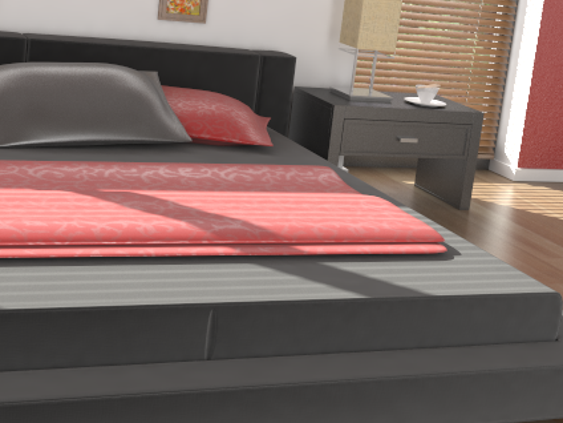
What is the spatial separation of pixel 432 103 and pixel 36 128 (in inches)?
72.7

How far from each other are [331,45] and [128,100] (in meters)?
1.34

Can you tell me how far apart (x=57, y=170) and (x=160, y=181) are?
287 millimetres

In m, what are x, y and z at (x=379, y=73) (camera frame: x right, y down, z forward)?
(0.46, -0.64, 5.45)

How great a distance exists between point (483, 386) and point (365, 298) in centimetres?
33

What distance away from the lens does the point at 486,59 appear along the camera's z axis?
5658 millimetres

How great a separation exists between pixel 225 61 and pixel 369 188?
1.13 metres

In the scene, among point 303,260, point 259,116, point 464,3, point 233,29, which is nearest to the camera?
point 303,260

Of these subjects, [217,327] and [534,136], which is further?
[534,136]

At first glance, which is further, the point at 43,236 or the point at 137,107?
the point at 137,107

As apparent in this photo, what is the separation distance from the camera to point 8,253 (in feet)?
8.68

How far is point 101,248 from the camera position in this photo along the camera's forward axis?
2.75m

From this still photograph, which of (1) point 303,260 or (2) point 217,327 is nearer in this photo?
(2) point 217,327

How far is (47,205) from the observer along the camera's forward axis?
2.94 metres

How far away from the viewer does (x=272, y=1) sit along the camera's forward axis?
15.9ft

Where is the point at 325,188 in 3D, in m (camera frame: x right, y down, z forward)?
(0.14, -0.07, 3.58)

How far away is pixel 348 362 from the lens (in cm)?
263

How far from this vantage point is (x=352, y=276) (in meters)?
2.84

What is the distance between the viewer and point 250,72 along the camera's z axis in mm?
4696

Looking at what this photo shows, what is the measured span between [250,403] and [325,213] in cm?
85

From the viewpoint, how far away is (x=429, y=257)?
3.07m

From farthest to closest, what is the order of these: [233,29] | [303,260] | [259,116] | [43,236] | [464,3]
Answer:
1. [464,3]
2. [233,29]
3. [259,116]
4. [303,260]
5. [43,236]

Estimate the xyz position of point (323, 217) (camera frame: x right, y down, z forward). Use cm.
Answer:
(11, 2, 314)
